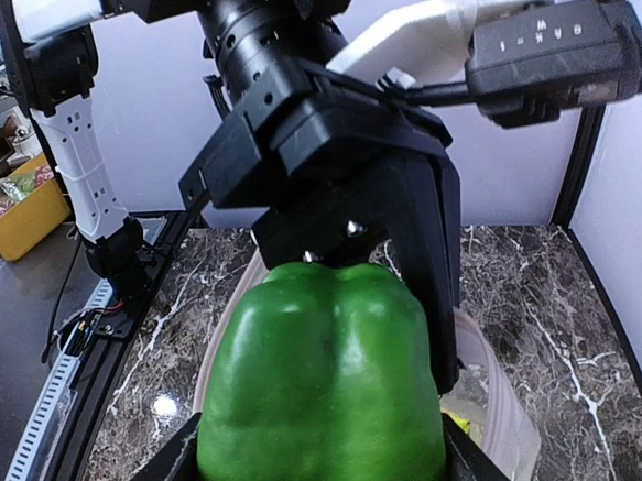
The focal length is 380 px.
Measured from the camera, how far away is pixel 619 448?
29.9cm

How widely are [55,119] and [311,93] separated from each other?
36.4cm

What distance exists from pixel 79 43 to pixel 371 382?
413 millimetres

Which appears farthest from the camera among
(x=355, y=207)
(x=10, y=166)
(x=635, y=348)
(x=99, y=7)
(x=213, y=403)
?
(x=10, y=166)

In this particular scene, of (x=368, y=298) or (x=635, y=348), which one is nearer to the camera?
(x=368, y=298)

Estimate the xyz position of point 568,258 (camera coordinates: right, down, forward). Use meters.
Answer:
(0.416, 0.029, 0.540)

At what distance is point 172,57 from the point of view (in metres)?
0.54

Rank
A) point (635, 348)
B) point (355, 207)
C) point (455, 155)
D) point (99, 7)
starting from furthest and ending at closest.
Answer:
point (455, 155), point (635, 348), point (99, 7), point (355, 207)

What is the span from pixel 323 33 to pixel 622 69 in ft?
0.34

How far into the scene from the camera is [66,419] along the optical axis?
0.39m

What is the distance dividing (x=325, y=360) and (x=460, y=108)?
56.9 centimetres

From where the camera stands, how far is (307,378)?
0.246ft

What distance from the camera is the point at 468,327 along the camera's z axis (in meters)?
0.11

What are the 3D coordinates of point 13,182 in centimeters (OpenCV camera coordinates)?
(-70.5, -13.5, 66.1)

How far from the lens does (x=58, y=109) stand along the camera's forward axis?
0.31 metres

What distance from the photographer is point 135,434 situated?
0.38m

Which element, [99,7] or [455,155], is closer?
[99,7]

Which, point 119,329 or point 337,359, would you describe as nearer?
point 337,359

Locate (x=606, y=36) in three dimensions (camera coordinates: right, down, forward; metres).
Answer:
(0.067, -0.048, 0.062)

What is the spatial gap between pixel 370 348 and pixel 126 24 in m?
0.66

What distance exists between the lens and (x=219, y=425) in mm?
72

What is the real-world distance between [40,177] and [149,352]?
57.0cm

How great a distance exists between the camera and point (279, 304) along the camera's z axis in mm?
78
